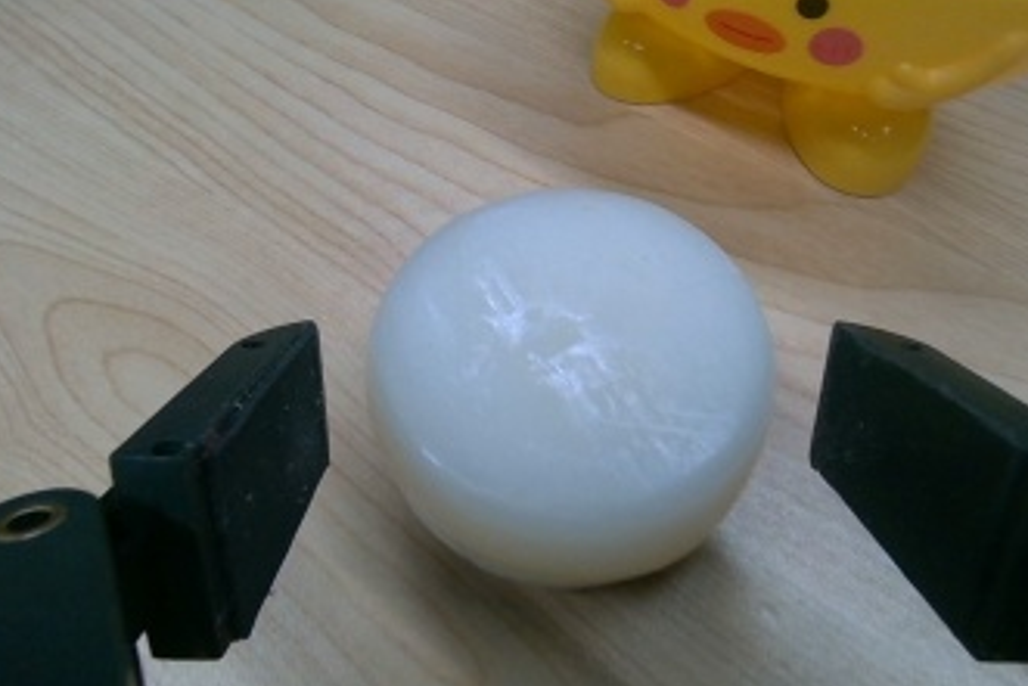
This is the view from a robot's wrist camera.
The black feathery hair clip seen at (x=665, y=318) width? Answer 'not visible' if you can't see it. not visible
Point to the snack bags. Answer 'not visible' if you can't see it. not visible
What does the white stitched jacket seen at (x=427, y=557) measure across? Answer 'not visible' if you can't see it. not visible
